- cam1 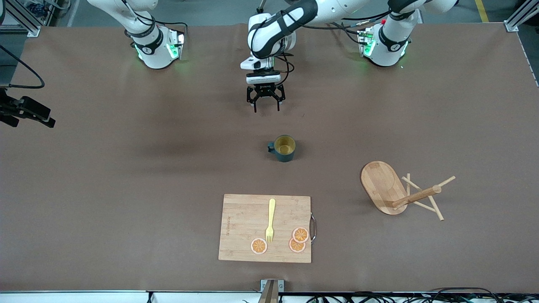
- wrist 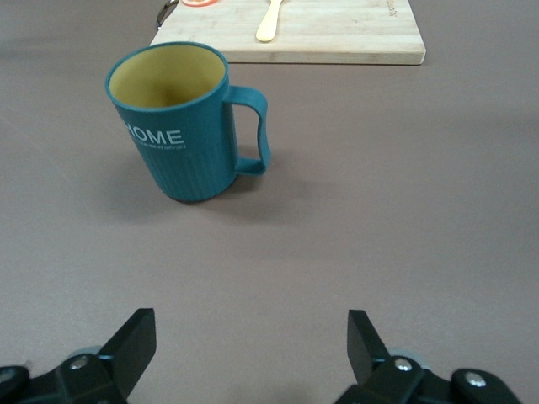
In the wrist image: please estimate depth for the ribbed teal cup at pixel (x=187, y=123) 21.0 centimeters
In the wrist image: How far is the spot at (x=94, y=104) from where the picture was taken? 36.1 centimeters
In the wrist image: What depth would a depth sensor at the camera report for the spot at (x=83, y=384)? 9.7 centimeters
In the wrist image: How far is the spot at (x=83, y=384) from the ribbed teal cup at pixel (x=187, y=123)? 15.5 centimeters
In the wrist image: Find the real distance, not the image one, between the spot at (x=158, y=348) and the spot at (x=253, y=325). 6.2 centimeters
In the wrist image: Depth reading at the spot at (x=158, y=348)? 20.7 centimeters
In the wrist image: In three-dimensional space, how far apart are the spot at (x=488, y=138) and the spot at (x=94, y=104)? 40.8 centimeters
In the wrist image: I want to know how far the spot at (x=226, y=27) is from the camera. 41.9 centimeters
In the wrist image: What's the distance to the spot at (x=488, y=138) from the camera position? 30.5 centimeters
